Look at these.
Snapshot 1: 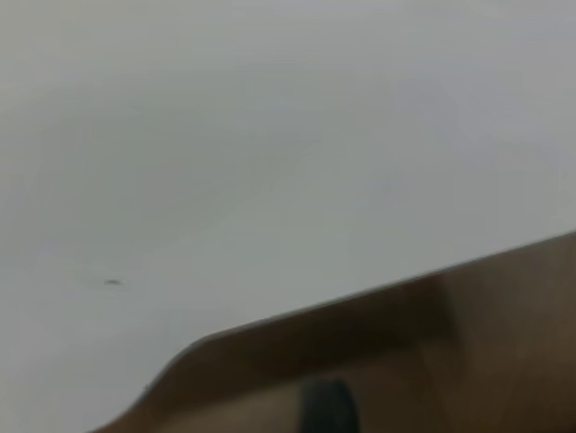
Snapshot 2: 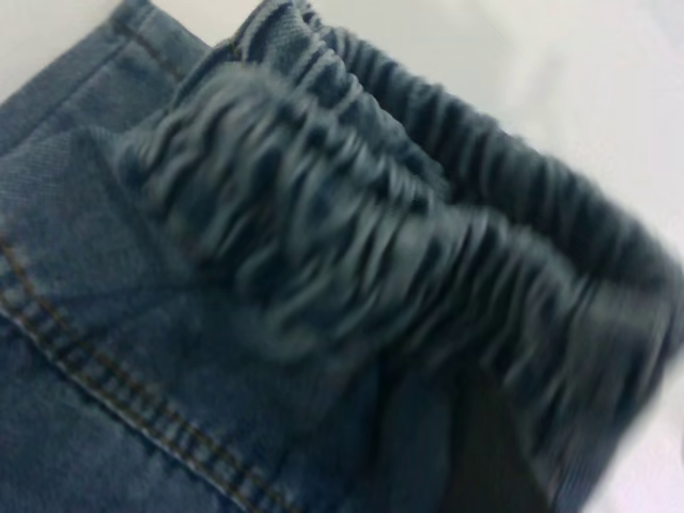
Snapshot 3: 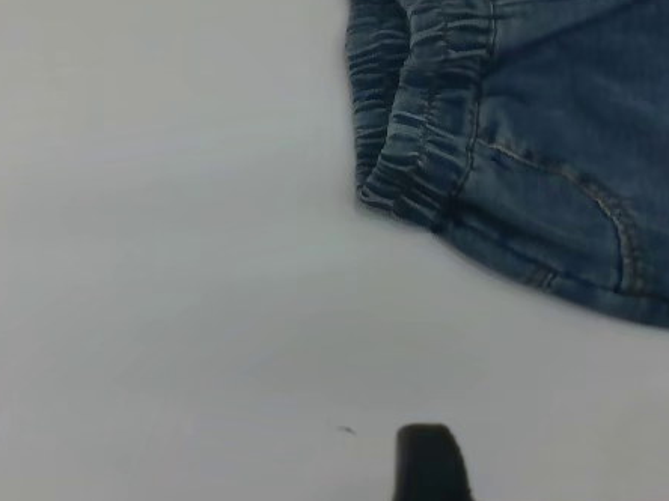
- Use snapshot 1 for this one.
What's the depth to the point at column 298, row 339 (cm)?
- 122.1 centimeters
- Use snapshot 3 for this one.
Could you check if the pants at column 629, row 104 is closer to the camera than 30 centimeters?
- No
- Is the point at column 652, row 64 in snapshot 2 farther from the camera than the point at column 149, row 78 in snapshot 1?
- No
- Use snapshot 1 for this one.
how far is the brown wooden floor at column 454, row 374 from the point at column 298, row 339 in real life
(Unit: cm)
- 22.7 centimeters
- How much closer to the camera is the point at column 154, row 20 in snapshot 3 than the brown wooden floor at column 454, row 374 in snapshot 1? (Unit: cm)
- 66.4 centimeters
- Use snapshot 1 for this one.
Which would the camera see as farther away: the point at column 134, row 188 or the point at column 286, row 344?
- The point at column 286, row 344
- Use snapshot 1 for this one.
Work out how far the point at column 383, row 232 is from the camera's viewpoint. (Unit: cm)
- 38.5 centimeters
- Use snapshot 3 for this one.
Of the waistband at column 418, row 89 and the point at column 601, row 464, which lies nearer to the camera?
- The point at column 601, row 464
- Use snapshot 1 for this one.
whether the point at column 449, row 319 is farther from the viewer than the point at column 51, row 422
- Yes
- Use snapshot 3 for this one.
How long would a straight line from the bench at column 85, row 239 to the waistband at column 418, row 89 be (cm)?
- 18.6 centimeters
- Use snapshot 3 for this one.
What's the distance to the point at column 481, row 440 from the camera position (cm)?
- 40.2 centimeters
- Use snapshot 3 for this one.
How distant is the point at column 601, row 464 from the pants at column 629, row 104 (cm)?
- 18.7 centimeters
